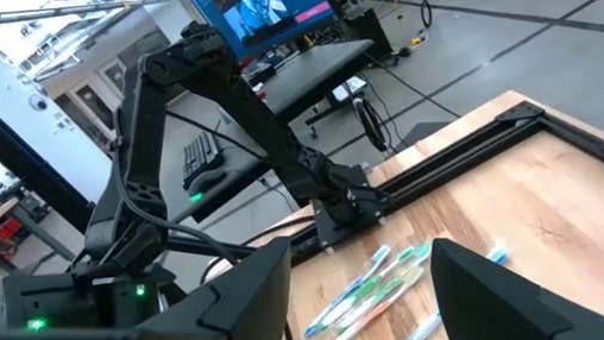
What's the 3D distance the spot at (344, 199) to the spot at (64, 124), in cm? 418.3
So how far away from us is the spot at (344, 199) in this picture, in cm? 66.7
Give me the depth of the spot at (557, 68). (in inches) 93.7
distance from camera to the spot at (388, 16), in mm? 5305
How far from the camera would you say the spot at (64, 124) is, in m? 4.020
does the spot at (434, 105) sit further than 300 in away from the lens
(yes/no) no
